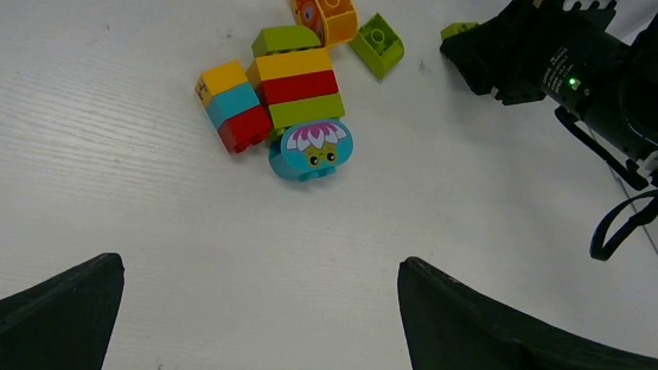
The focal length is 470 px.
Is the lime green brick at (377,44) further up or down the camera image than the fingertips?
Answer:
Up.
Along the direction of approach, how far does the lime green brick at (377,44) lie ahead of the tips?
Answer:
11.4 inches.
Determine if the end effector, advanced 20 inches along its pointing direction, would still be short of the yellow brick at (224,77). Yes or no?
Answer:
No.
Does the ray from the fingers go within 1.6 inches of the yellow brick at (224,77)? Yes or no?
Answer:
No.
